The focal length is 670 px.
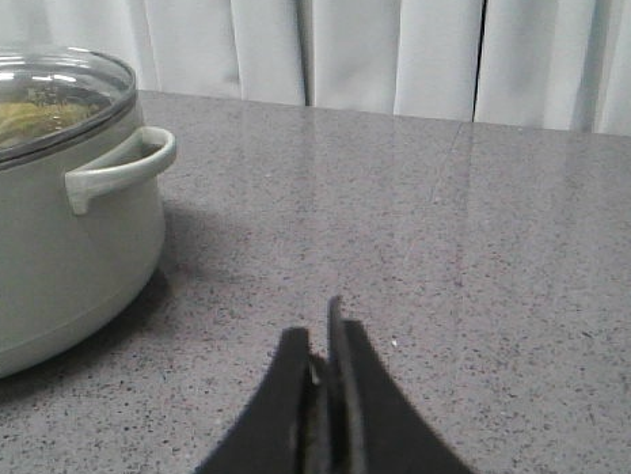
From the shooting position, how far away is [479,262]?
19.45 inches

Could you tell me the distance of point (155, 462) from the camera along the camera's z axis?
1.113 feet

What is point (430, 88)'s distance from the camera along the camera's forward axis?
2.444ft

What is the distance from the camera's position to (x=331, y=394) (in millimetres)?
98

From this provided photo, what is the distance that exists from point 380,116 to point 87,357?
468 mm

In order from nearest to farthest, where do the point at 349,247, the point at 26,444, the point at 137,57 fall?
the point at 26,444 < the point at 349,247 < the point at 137,57

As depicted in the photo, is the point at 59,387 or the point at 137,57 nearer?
the point at 59,387

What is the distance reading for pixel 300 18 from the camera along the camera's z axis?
30.15 inches

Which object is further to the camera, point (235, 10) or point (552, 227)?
point (235, 10)

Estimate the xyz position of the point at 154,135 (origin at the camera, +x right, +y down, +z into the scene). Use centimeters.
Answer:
(-9.5, -6.0, 39.1)

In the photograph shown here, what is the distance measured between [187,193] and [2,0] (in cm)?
47.8

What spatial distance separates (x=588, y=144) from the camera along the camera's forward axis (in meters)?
0.686

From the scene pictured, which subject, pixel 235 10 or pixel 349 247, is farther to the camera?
pixel 235 10

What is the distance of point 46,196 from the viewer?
0.340 metres

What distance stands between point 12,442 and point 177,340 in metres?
0.105

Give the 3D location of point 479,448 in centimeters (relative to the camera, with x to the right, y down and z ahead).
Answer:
(8.2, 10.6, 34.5)

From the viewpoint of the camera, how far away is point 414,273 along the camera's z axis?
48.2cm

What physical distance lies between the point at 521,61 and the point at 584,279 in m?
0.314

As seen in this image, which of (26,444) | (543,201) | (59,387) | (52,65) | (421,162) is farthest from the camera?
(421,162)

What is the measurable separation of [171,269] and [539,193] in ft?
1.068

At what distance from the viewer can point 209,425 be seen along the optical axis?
36.0 centimetres

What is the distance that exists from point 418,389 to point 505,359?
60 millimetres

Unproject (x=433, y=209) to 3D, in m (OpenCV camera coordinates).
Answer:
(0.100, -0.023, 0.567)
